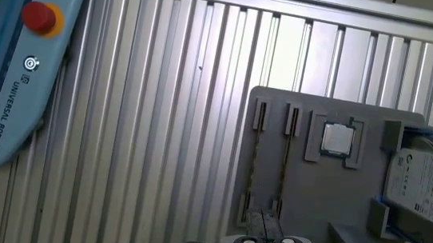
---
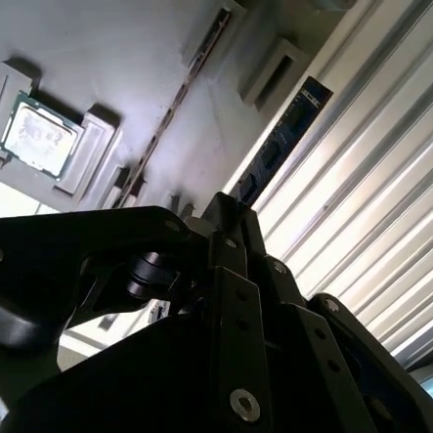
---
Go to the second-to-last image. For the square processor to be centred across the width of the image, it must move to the left.
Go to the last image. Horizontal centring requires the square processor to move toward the right.
